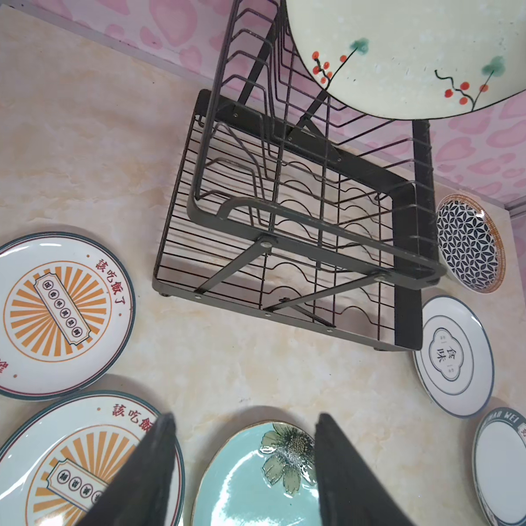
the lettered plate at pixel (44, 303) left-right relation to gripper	left
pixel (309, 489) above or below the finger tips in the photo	below
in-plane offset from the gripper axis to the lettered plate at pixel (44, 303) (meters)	left: 0.235; down: 0.110
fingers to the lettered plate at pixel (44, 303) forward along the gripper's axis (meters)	0.228
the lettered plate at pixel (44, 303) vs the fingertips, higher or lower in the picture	higher
